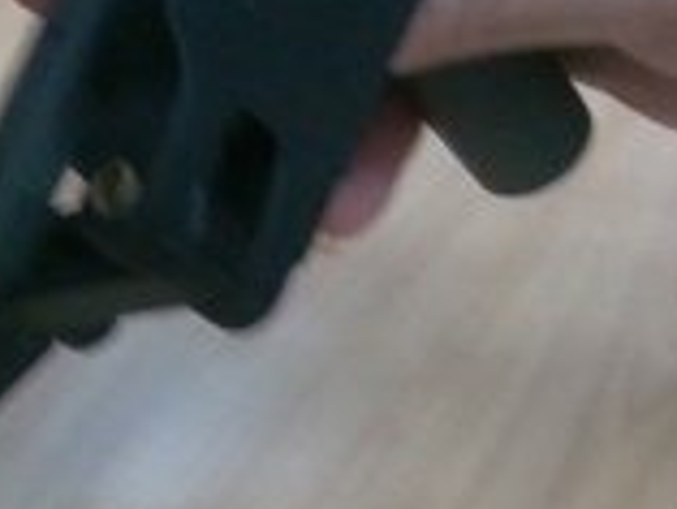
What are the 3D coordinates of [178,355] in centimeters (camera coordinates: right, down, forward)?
(-4.6, 2.9, 26.5)

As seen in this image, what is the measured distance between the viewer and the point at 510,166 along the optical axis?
7.19 inches

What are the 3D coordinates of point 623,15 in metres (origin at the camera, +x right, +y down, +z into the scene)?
(0.038, -0.032, 0.140)

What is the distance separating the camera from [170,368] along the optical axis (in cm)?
26.2

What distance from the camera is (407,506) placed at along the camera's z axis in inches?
9.55

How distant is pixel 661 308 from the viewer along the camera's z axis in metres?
0.301

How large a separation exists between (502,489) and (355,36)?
0.551ft

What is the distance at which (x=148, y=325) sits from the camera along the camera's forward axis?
10.67 inches

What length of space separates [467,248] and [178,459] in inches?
4.65

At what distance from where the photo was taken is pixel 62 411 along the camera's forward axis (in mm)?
247

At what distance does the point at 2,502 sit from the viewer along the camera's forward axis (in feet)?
0.742

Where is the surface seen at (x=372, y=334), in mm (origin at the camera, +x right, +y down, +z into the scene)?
(9, 24, 279)

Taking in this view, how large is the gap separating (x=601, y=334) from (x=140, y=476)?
142 millimetres

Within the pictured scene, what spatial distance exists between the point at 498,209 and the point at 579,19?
0.184 m

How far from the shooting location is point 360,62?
4.44 inches

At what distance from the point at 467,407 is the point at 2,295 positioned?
18.1 centimetres

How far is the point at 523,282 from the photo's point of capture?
0.301m
